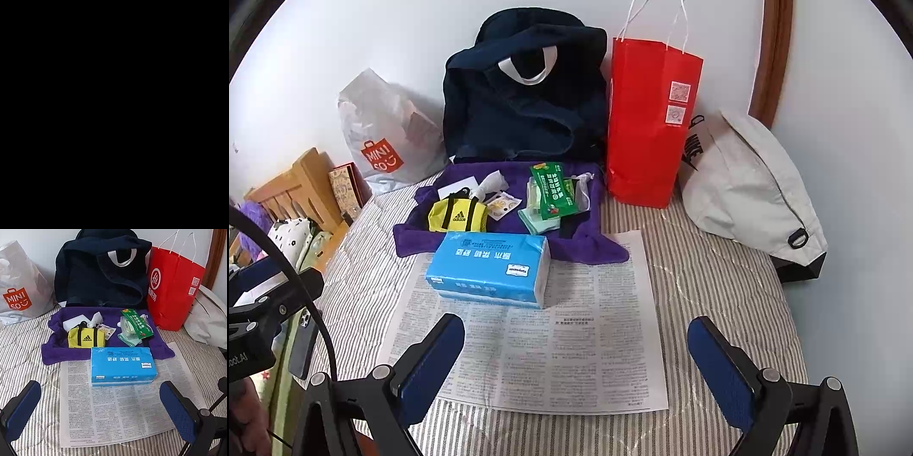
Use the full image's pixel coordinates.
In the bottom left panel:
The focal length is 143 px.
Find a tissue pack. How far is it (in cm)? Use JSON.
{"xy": [122, 365], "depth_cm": 32.1}
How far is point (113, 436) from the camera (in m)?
0.252
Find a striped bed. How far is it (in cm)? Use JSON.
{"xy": [14, 356], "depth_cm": 39.3}
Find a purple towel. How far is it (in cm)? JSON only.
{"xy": [56, 349], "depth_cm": 37.2}
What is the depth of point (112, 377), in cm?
31.1
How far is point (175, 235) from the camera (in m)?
0.450
